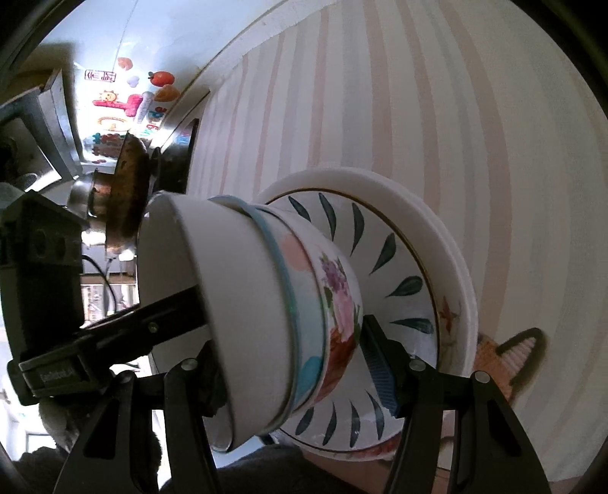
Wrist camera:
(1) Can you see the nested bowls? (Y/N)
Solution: Y
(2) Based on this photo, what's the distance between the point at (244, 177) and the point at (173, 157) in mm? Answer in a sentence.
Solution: It comes to 355 millimeters.
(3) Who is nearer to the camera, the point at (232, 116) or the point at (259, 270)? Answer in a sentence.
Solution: It looks like the point at (259, 270) is nearer.
